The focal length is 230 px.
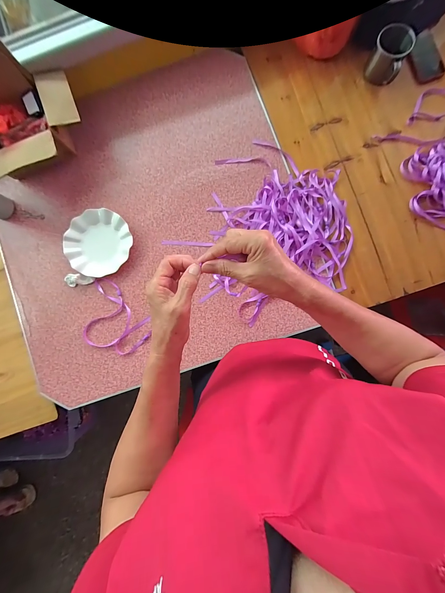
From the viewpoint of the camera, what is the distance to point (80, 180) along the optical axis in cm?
66.6

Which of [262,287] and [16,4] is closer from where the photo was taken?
[262,287]

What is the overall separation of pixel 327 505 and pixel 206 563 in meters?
0.086

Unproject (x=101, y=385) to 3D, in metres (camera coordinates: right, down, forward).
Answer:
(-0.331, 0.243, 0.642)

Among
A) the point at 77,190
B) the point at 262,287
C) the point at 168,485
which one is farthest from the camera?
the point at 77,190

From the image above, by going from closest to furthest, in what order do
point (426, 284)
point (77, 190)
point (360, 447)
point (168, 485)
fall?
1. point (360, 447)
2. point (168, 485)
3. point (426, 284)
4. point (77, 190)

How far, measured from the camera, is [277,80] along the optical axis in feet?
2.163

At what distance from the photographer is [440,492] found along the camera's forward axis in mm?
138

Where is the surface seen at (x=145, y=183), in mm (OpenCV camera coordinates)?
(-217, -321, 664)

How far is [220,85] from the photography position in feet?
2.169

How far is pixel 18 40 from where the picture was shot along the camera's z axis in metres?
0.539

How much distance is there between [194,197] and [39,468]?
6.086ft

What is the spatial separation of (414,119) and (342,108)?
192 mm

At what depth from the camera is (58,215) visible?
0.670 metres

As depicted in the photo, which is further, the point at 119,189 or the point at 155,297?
the point at 119,189

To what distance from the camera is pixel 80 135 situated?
2.174 ft

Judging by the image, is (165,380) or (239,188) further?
(239,188)

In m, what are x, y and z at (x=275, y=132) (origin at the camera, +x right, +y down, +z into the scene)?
(0.146, -0.457, 0.652)

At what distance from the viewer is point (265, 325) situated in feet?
2.043

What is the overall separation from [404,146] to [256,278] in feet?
2.266

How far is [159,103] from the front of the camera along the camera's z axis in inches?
26.21

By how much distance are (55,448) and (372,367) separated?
5.015ft

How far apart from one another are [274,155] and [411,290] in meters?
0.510
